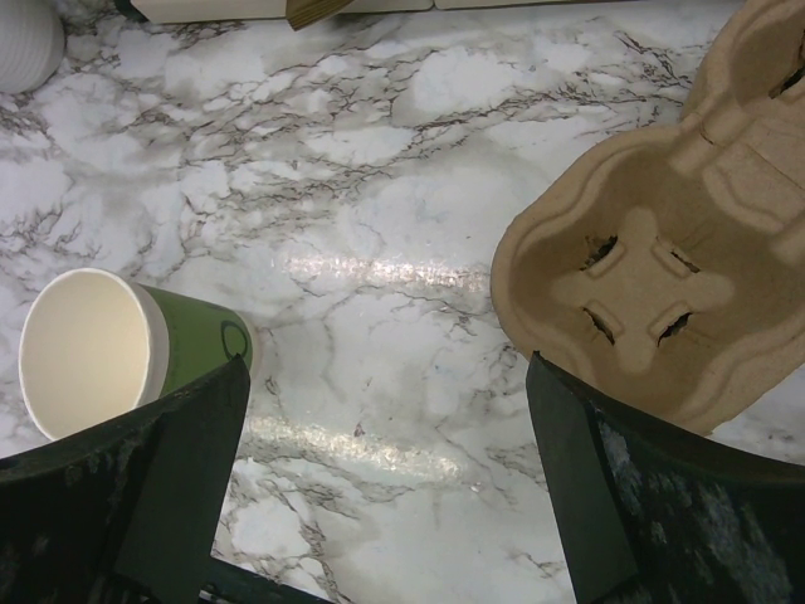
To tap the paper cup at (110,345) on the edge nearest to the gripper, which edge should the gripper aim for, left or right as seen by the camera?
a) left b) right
b
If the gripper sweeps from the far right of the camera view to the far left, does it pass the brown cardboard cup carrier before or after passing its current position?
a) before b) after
a
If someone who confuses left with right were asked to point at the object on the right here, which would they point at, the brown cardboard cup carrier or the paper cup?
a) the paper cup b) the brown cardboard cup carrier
a
